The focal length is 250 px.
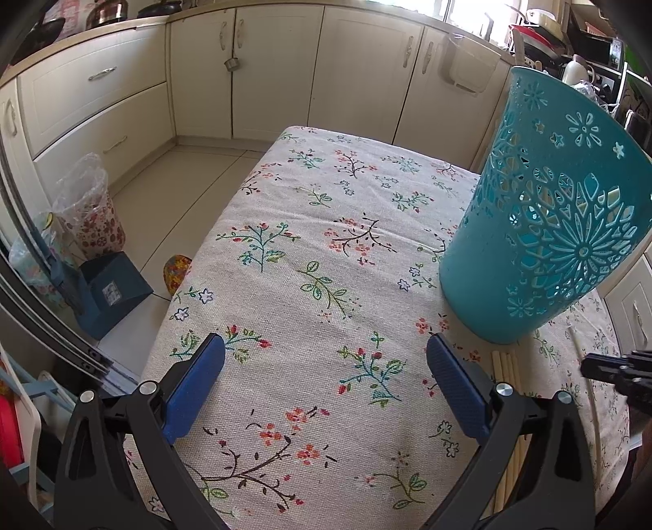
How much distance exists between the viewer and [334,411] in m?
0.109

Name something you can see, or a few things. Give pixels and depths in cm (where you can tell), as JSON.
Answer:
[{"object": "basket", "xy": [542, 245]}, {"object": "plastic-lined floral bin", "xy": [91, 212]}, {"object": "blue box", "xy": [110, 285], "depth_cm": 54.0}]

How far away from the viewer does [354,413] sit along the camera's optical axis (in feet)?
0.359

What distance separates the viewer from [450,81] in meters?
0.665

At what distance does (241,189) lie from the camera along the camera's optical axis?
0.679 feet

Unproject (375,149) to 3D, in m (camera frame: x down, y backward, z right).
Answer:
(-0.153, -0.300, 0.066)

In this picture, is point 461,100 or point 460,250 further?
point 461,100

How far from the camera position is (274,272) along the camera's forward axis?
6.18 inches

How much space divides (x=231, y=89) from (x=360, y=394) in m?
1.185

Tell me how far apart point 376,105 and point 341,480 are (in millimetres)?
1056

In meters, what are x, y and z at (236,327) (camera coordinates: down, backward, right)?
(0.034, -0.129, -0.048)

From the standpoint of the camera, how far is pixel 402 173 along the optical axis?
27.2 cm

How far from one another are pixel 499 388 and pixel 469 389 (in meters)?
0.011

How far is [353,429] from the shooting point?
0.104 metres

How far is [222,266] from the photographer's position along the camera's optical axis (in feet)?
0.499

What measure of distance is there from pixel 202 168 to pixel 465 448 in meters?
1.212

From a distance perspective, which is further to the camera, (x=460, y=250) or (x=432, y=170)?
(x=432, y=170)

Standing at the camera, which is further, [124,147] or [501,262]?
[124,147]
